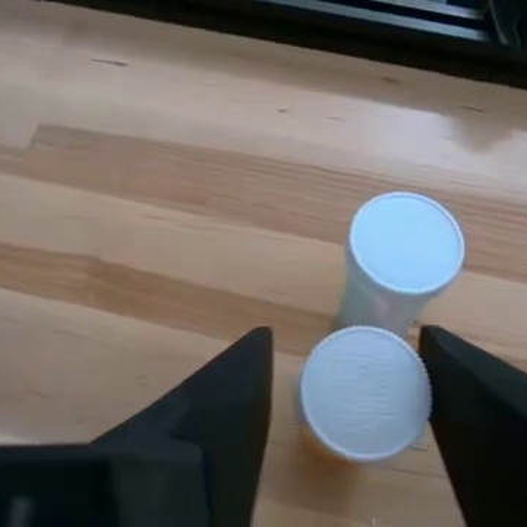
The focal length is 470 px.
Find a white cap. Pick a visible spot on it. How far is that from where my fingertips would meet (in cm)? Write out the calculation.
Where the fingertips would meet: at (354, 344), depth ≈ 10.9 cm
White cap: at (365, 394), depth ≈ 9.0 cm
Forward = object depth - fingertip depth = 9.0 - 10.9 = -1.9 cm
Right of the fingertips ≈ 0.0 cm
Down from the fingertips ≈ 0.6 cm
Total distance = √(forward² + right² + down²) = √((-1.9)² + 0.0² + 0.6²) = 2.0 cm
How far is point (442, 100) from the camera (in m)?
0.204
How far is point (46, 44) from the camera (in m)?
0.209
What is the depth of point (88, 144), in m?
0.187
